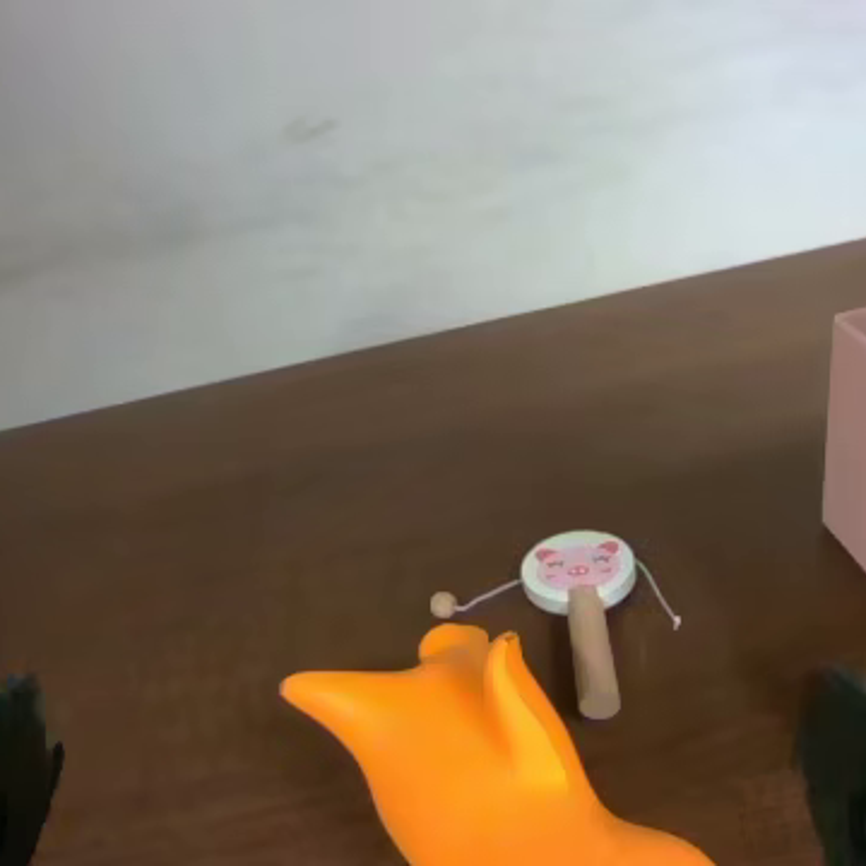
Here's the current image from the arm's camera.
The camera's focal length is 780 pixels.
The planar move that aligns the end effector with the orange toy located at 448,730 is 0 centimeters to the right and 10 centimeters down.
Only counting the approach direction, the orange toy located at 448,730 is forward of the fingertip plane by 9 centimeters.
